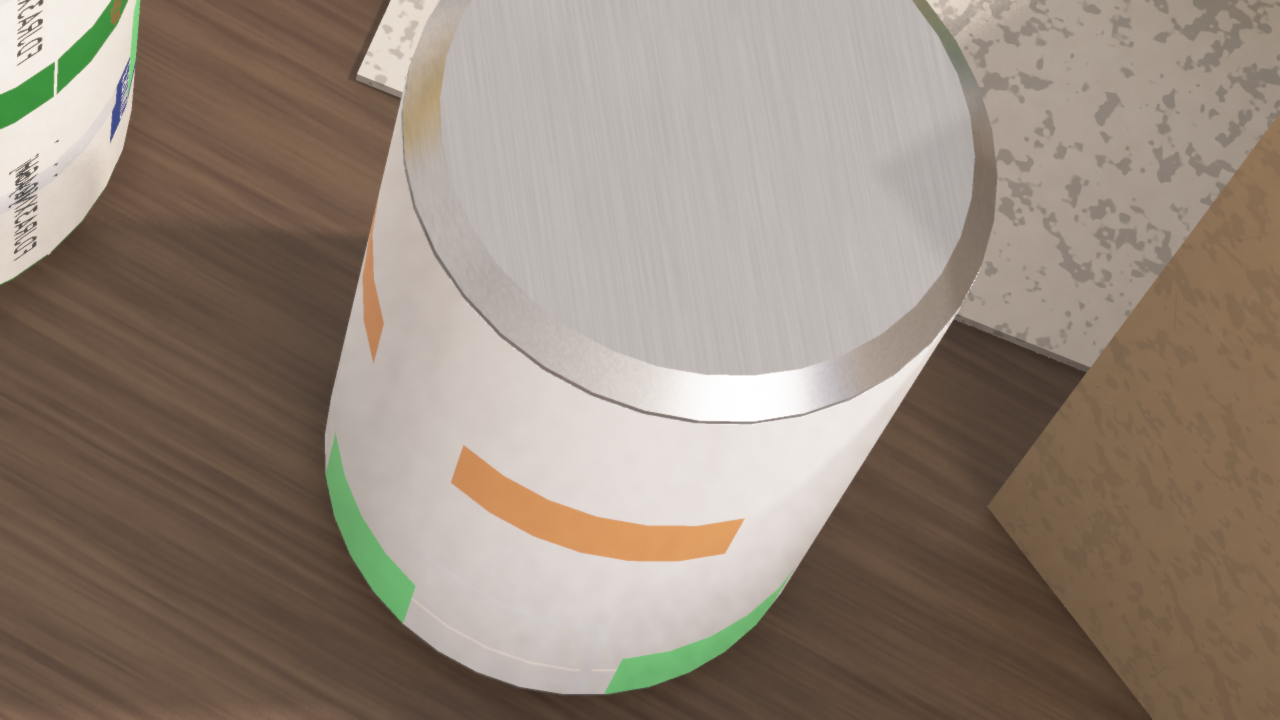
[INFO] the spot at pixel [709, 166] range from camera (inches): 15
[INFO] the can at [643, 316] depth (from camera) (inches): 15
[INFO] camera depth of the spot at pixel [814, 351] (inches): 15
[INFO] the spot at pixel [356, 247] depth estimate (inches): 20
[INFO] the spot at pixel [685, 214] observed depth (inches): 15
